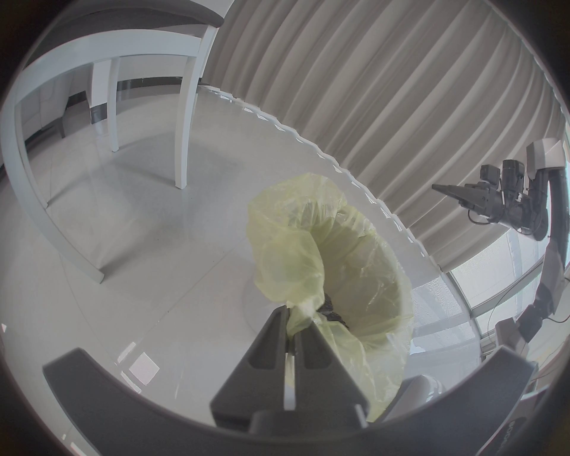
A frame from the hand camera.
Q1. Tell me how far it is between point (305,87) and point (278,111).
Options: 95.7 centimeters | 161.8 centimeters | 33.5 centimeters | 56.7 centimeters
A1. 33.5 centimeters

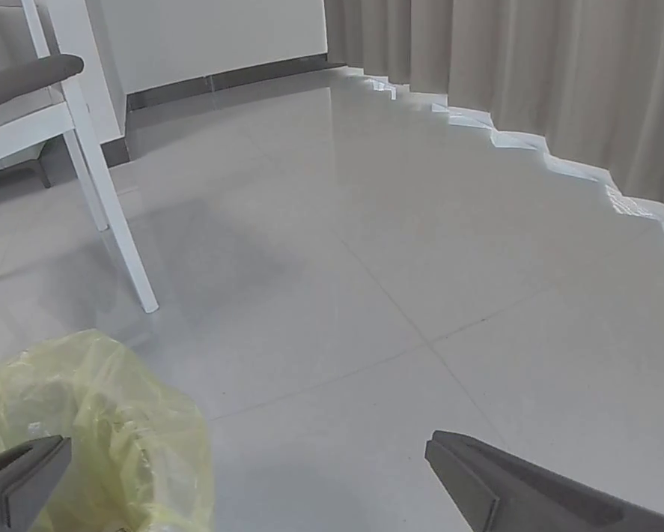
Q2. Tell me how far it is between point (446,34) and point (417,272).
Options: 59.2 centimeters | 33.1 centimeters | 189.8 centimeters | 106.0 centimeters
A2. 106.0 centimeters

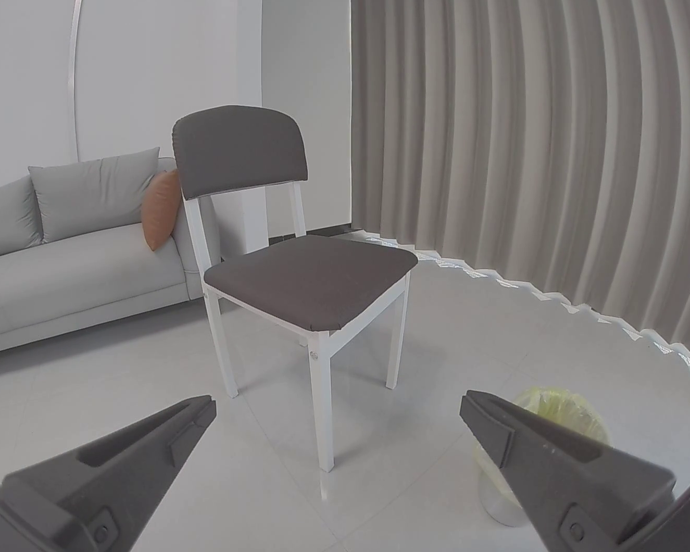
Q3. Tell me how far it is between point (480,269) and point (288,415).
Options: 300.7 centimeters | 432.4 centimeters | 209.1 centimeters | 145.4 centimeters
A3. 145.4 centimeters

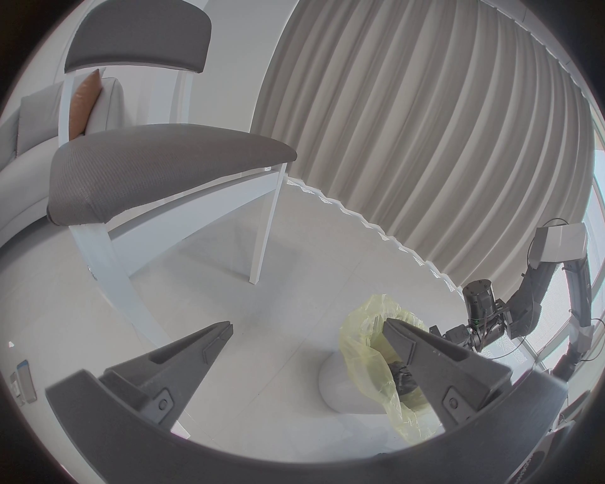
Q4. Tell me how far it is between point (309,165) and point (346,163).
Options: 53.7 centimeters | 36.7 centimeters
A4. 36.7 centimeters

